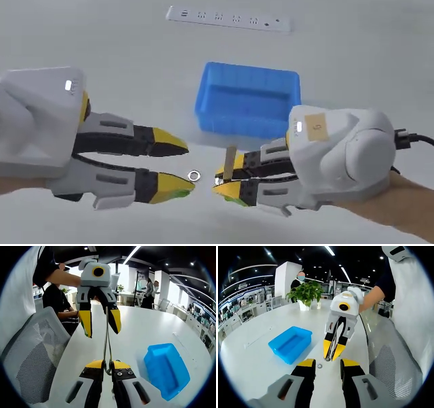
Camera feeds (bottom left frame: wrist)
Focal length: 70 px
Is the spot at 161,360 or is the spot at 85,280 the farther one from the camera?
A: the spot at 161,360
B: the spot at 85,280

A

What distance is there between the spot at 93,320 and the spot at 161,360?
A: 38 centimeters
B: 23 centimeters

A

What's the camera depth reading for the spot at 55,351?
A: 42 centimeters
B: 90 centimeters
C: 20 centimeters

C

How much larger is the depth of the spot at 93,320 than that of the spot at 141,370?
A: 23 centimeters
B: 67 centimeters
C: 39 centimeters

A

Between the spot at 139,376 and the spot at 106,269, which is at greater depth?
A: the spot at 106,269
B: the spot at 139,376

B

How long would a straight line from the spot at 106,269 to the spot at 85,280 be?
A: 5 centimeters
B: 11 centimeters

A

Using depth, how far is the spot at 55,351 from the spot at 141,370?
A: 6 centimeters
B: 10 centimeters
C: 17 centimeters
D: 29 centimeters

D

